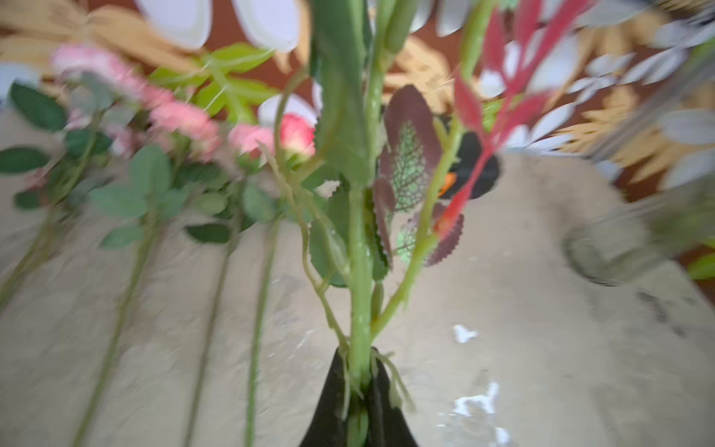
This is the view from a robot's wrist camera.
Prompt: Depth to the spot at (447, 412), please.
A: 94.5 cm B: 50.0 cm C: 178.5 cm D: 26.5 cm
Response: D

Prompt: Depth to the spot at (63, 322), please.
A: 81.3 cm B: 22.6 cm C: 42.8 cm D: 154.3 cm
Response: B

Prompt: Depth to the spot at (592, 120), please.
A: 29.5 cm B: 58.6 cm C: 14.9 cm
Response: B

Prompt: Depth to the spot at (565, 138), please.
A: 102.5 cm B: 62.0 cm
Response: B

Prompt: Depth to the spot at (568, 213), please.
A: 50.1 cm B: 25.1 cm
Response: A

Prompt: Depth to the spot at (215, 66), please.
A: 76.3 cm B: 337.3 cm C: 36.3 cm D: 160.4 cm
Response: C

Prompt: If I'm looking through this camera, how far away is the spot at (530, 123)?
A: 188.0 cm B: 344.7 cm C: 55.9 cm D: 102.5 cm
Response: C

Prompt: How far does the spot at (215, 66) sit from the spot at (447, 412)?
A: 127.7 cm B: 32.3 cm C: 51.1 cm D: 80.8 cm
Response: C

